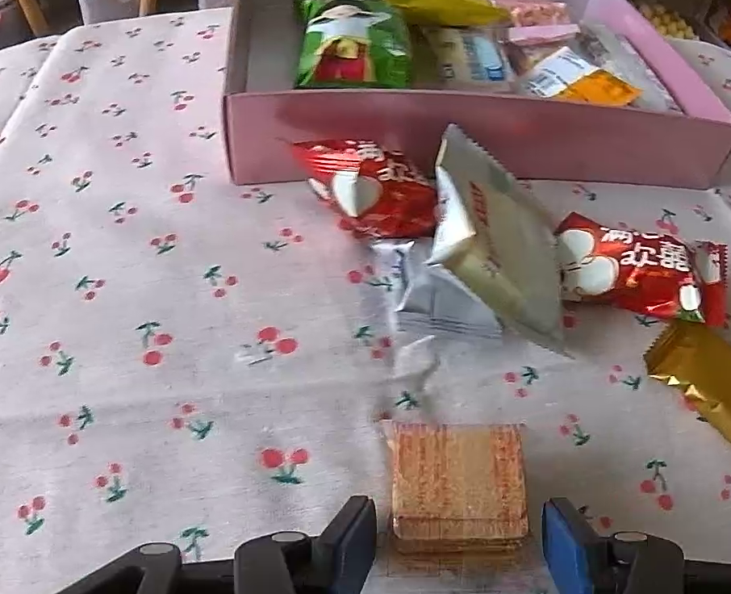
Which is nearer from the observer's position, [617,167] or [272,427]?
[272,427]

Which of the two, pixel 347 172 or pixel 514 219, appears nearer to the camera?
pixel 347 172

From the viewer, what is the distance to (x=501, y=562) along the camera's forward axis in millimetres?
141

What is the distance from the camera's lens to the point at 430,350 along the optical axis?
0.655 ft

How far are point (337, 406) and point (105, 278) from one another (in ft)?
0.339

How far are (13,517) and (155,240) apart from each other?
11.6 centimetres

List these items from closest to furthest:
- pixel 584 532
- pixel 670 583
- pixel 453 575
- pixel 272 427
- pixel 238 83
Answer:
pixel 670 583 → pixel 584 532 → pixel 453 575 → pixel 272 427 → pixel 238 83

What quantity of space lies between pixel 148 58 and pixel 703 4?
4.841ft

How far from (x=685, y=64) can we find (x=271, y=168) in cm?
23.7

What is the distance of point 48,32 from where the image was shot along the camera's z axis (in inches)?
39.52

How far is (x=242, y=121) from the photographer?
0.722 feet

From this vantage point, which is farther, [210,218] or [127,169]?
[127,169]

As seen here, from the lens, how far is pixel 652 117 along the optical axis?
24.1 centimetres

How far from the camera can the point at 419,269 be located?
196 millimetres

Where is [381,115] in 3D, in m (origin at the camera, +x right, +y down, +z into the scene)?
(0.005, -0.071, 0.227)

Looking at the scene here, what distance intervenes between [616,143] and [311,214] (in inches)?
5.50

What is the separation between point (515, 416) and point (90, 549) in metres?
0.138

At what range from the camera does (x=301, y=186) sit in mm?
246

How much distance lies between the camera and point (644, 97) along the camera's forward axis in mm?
282

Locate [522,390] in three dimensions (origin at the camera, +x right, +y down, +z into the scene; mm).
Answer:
(52, 31, 192)

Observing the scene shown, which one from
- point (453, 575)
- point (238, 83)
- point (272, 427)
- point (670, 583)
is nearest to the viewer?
point (670, 583)

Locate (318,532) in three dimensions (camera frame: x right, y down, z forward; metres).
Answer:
(-0.014, 0.064, 0.156)

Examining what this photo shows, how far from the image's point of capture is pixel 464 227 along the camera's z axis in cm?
18.8
